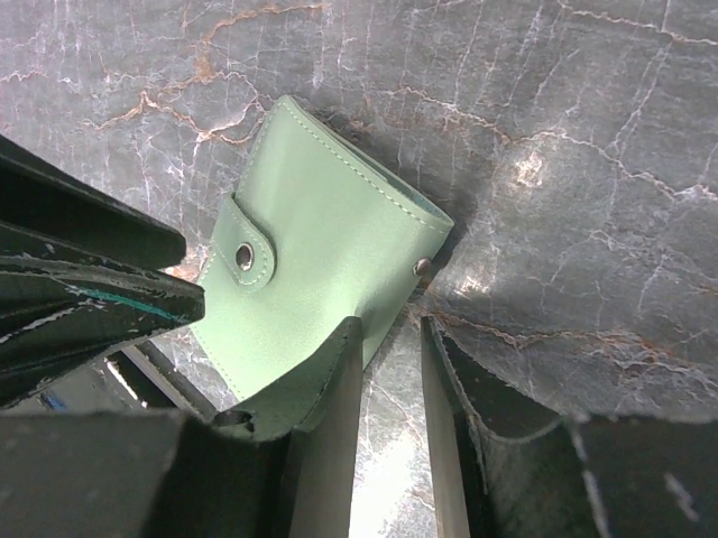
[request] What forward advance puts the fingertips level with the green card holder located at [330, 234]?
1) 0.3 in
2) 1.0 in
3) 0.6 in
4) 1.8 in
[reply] 2) 1.0 in
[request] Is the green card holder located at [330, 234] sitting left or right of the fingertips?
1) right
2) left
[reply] 2) left
